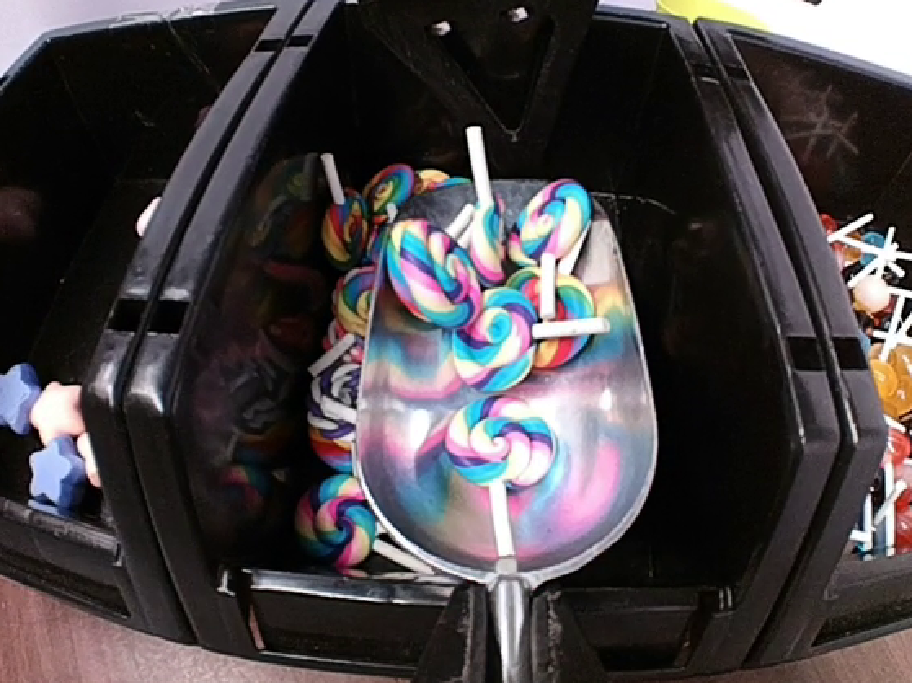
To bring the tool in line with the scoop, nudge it right.
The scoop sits 110 mm from the camera.
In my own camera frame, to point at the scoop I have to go up.
